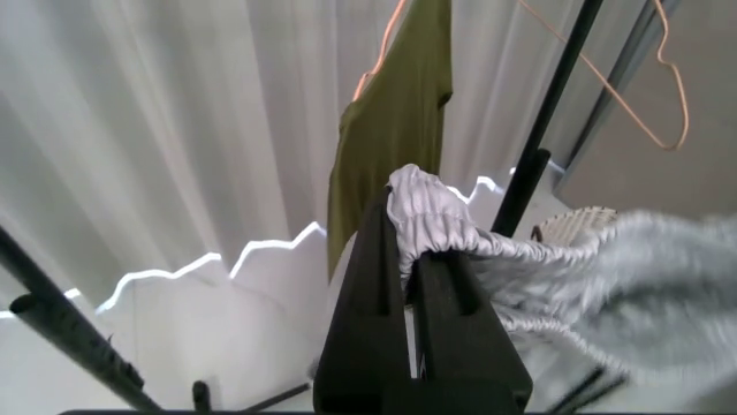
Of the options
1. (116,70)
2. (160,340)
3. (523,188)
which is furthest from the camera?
(160,340)

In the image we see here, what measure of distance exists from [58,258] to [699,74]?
1.973 meters

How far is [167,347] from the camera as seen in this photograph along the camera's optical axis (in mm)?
1094

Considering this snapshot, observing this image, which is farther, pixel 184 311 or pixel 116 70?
pixel 184 311

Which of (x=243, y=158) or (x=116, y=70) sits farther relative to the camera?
(x=243, y=158)

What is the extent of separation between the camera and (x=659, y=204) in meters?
1.318

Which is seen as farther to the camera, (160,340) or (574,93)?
(574,93)

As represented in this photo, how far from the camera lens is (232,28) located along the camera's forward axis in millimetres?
865

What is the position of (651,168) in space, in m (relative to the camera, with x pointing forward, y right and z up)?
(1.319, 1.019, 0.135)

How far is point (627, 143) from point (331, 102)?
111.3cm

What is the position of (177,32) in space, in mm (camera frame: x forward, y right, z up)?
(826, -421, 389)

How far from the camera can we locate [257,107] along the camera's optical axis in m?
1.016

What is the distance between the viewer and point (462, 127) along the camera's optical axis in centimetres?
140.6

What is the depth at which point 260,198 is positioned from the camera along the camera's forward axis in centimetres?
123.6

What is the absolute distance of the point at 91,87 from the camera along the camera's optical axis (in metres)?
0.825

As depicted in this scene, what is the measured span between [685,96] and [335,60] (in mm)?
1136

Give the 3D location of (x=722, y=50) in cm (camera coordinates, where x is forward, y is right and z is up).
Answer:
(110.0, 105.9, 46.5)

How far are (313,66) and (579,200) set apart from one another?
4.114 ft

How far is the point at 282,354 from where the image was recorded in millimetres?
1095

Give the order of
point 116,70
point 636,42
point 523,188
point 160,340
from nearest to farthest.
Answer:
point 523,188
point 116,70
point 160,340
point 636,42

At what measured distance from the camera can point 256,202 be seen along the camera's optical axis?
1.239 metres

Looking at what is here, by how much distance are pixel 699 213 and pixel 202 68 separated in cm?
158.8

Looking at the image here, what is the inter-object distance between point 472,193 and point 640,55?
2.566 ft
